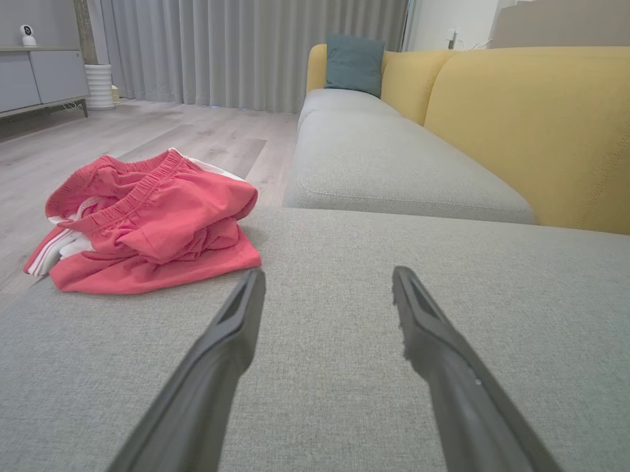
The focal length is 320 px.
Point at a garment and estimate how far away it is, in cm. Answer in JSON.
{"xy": [146, 223], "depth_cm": 30.2}
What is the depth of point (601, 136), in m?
0.600
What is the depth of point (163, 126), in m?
2.477
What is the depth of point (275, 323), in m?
0.265
